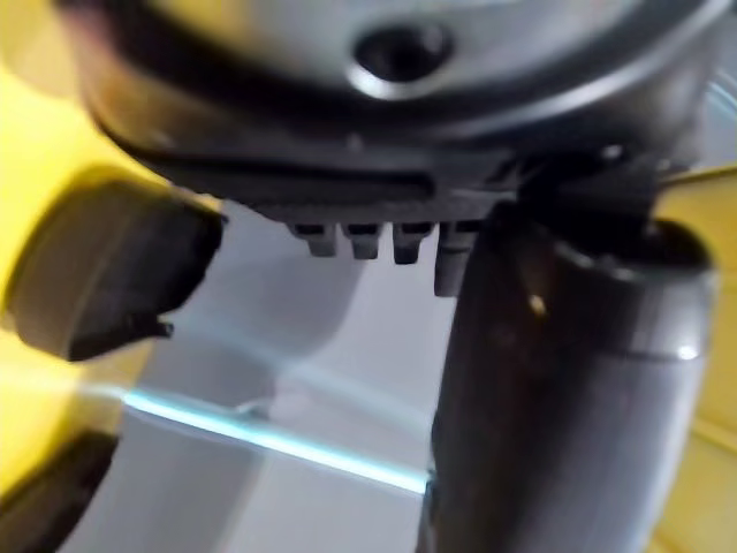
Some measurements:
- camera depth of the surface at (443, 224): 93 mm
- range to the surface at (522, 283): 50 mm
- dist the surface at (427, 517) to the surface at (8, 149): 211 mm
